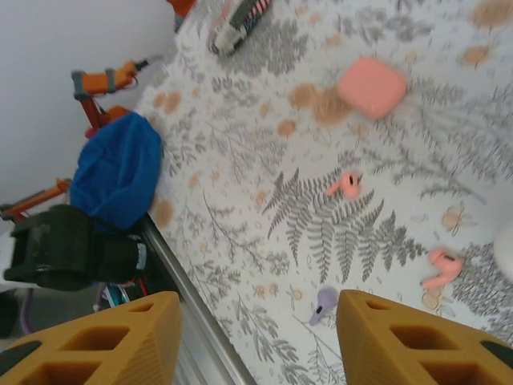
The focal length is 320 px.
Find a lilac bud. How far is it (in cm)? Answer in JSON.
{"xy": [322, 304], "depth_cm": 26.9}
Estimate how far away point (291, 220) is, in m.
0.314
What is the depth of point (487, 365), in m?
0.056
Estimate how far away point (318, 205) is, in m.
0.300
